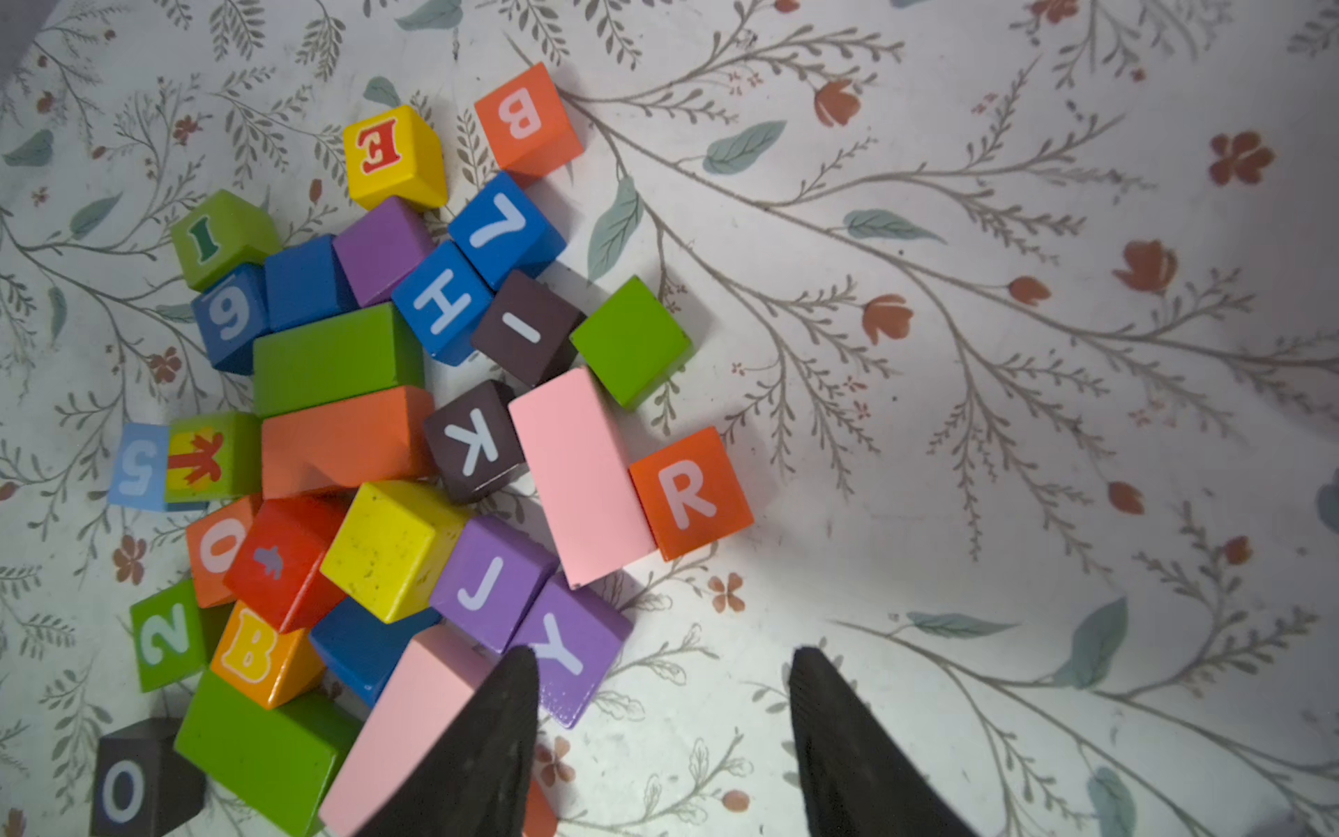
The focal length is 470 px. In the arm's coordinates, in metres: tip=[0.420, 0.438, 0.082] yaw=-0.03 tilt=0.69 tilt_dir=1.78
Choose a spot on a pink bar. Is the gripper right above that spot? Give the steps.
Pink bar: at (579, 473)
Where the gripper would land: (700, 619)
Offset right in the picture ≈ -0.036 m
Offset up in the picture ≈ 0.043 m
Picture right, in the arm's axes = (cos(yaw), sin(yaw)) = (cos(-0.03), sin(-0.03)) = (1.000, -0.030)
Picture up, in the arm's axes = (-sin(yaw), cos(yaw)) = (0.030, 1.000)
Move = offset right × picture right + offset up × picture up = -0.036 × (1.000, -0.030) + 0.043 × (0.030, 1.000) = (-0.035, 0.044) m
Goal = tip + move = (0.420, 0.438) + (-0.035, 0.044) = (0.385, 0.482) m
Length of the move = √((-0.035)² + 0.044²) = 0.056 m
Lined up (within 0.02 m)? 0.056 ≥ 0.02, so no
